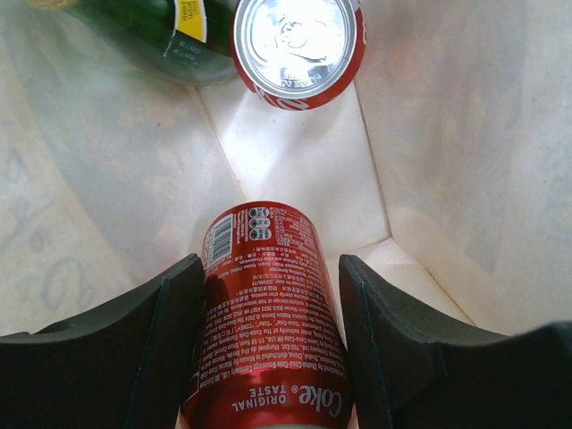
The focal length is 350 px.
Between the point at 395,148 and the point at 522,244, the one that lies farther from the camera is the point at 395,148.
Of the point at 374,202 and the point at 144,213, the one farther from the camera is the point at 374,202.
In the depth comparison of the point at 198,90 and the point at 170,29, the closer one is the point at 170,29.
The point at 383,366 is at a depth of 77 millimeters.
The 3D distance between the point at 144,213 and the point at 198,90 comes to 122 millimeters.
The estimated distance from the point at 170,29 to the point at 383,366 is 150 millimeters.
